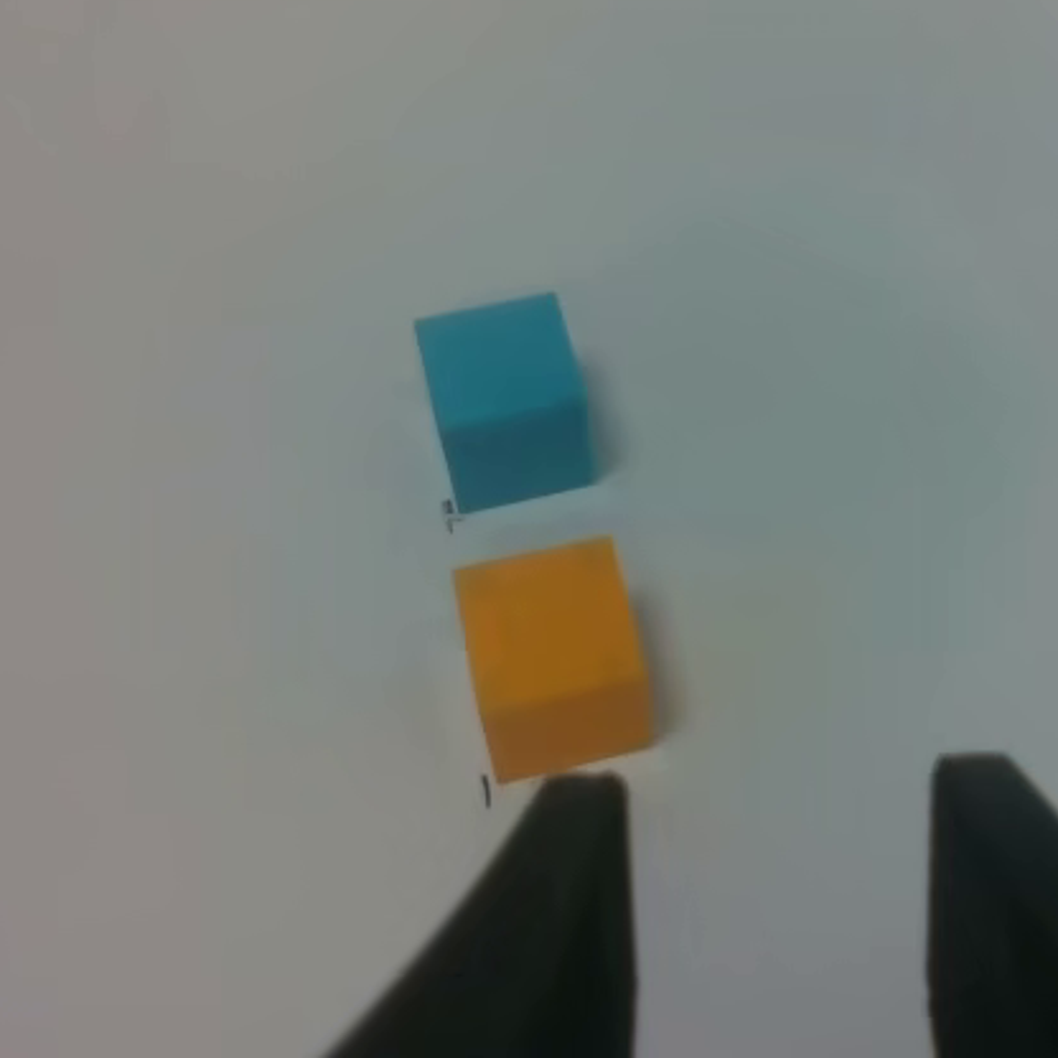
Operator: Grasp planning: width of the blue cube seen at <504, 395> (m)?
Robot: 0.041 m.
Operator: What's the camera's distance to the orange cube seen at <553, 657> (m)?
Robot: 0.368 m.
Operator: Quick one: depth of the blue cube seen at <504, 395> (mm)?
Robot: 417 mm.
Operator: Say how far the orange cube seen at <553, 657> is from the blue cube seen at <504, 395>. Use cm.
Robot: 8.3 cm.
